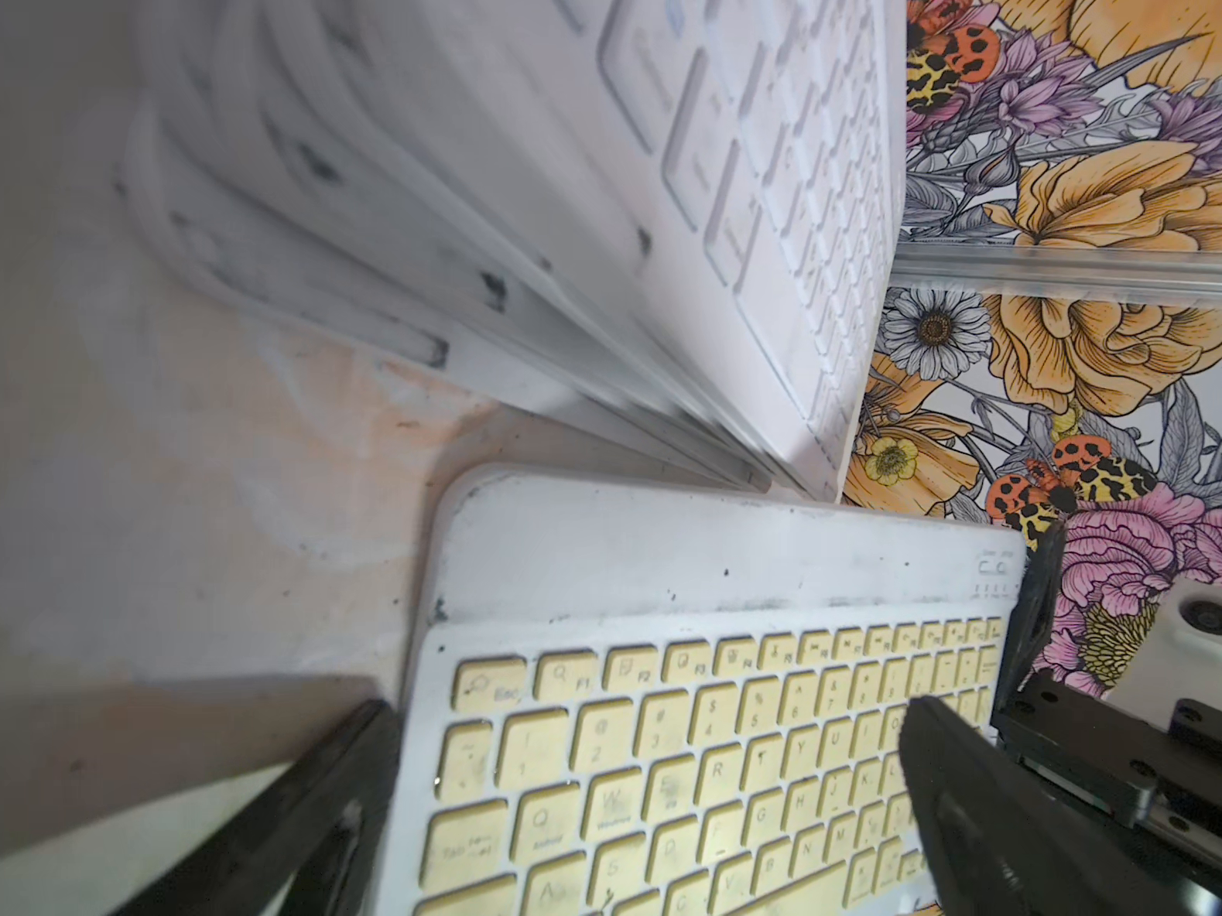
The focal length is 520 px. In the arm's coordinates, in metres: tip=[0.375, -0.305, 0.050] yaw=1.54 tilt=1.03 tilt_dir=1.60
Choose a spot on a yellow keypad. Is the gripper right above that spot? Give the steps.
Yellow keypad: at (702, 760)
Where the gripper would land: (530, 659)
Gap right in the picture ≈ 0.034 m
Gap up in the picture ≈ -0.052 m
Picture right, in the arm's axes = (cos(yaw), sin(yaw)) = (cos(1.54), sin(1.54)) = (0.031, 1.000)
Picture up, in the arm's axes = (-sin(yaw), cos(yaw)) = (-1.000, 0.031)
Move = gap right × picture right + gap up × picture up = 0.034 × (0.031, 1.000) + (-0.052) × (-1.000, 0.031) = (0.053, 0.032) m
Goal = tip + move = (0.375, -0.305) + (0.053, 0.032) = (0.428, -0.273) m
Distance to move = √(0.053² + 0.032²) = 0.062 m
Lined up (within 0.02 m)? 0.062 ≥ 0.02, so no
